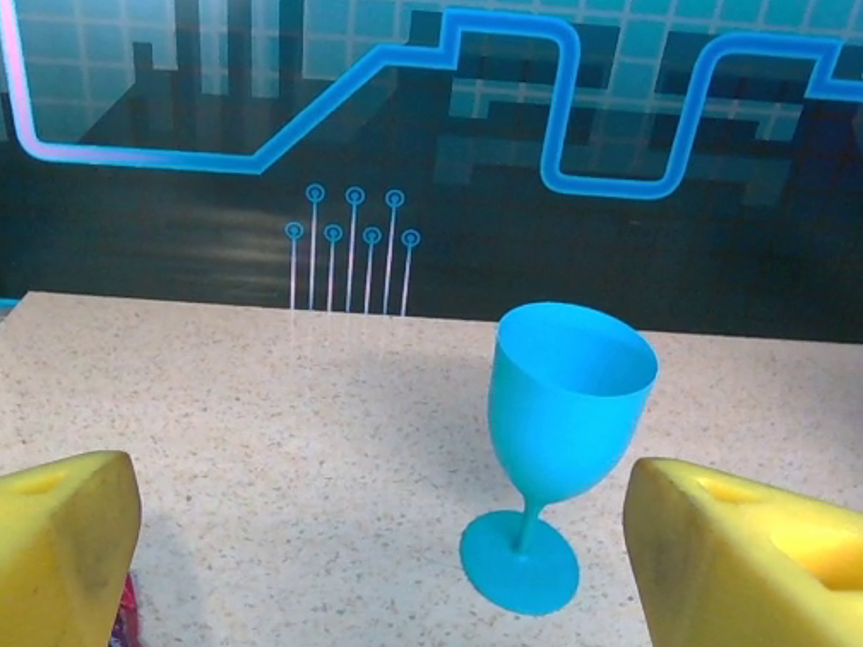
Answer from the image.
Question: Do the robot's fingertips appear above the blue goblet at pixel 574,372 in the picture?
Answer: no

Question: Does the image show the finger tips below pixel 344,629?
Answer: no

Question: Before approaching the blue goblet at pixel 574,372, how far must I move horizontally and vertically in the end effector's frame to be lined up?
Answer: 11.2 cm right, then 16.7 cm down

